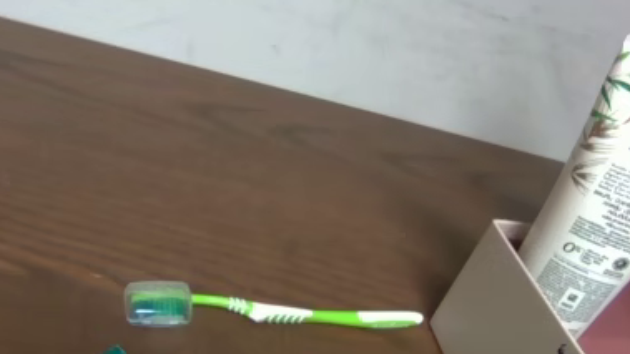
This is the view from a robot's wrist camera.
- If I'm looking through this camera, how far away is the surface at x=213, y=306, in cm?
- 32.4 cm
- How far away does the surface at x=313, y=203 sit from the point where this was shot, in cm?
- 44.8 cm
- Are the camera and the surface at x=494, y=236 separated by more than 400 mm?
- no
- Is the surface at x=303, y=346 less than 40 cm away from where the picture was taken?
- yes
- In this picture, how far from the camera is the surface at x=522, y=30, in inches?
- 23.5 in
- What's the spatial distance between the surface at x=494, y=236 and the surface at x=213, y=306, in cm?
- 17.1 cm
